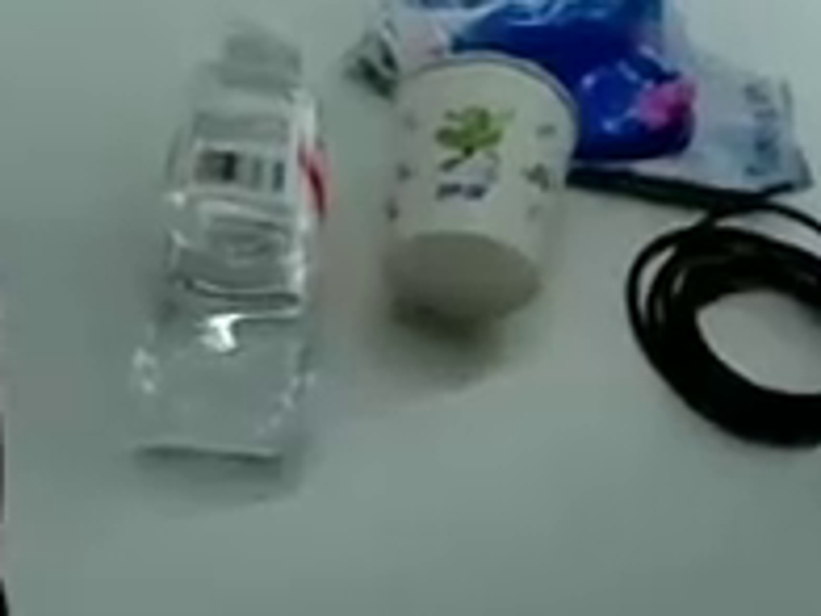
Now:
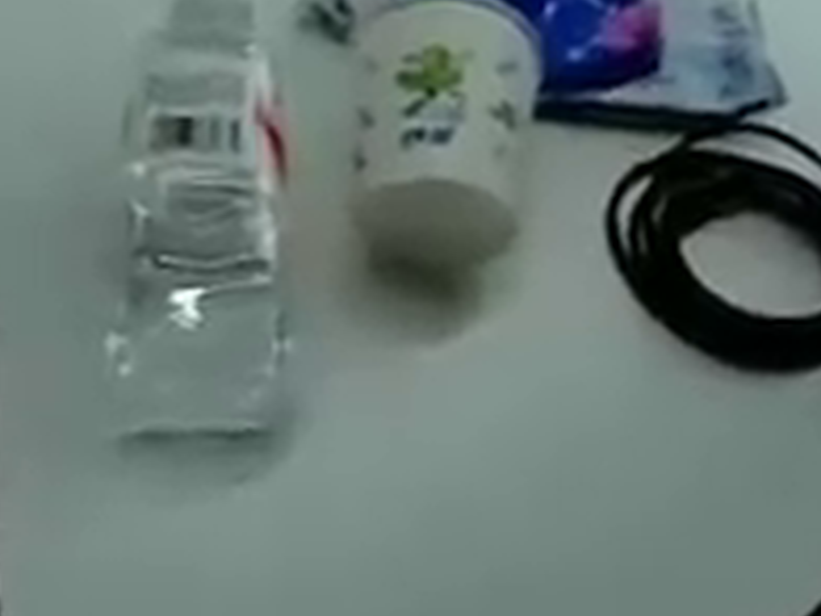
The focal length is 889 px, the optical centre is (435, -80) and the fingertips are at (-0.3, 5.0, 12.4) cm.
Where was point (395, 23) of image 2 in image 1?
[438, 81]
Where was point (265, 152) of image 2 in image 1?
[305, 193]
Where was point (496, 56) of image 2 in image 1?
[534, 120]
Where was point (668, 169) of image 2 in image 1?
[690, 243]
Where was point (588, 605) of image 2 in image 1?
out of view
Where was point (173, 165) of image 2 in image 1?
[214, 198]
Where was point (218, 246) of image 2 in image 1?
[251, 278]
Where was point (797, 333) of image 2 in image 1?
[805, 408]
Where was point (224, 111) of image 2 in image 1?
[267, 151]
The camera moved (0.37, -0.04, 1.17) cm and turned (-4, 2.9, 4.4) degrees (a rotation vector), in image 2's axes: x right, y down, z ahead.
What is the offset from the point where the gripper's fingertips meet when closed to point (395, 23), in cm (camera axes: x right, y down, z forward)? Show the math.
Match in image 1: (438, 81)
Lens distortion: small
Corrected for the turn = (438, 81) rotated by (4, -2.9, -4.4) degrees = (403, 19)
Parallax in x = 403 - 395 = 8 px, too small to triangulate
Estimated depth: about 32.2 cm
Right of the camera = (x - centre x) * depth / focal length = (395 - 435) * 32.2 / 889 = -1.4 cm
Down from the camera = (y - centre y) * depth / focal length = (23 - (-80)) * 32.2 / 889 = 3.7 cm
Offset = (right, down, depth) - fingertips = (-1.4, 3.7, 32.2) - (-0.3, 5.0, 12.4) = (-1.1, -1.3, 19.8) cm
If I closed now, would that point be between the fingertips? no
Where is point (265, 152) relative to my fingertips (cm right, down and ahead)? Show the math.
Match in image 1: (305, 193)
Lens distortion: too large to triangulate
Estimated depth: about 26.2 cm
Right of the camera: about -5.2 cm
Down from the camera: about 7.1 cm
Offset = (right, down, depth) - fingertips = (-5.2, 7.1, 26.2) - (-0.3, 5.0, 12.4) = (-4.9, 2.1, 13.8) cm
If I closed now, would that point be between the fingertips? no
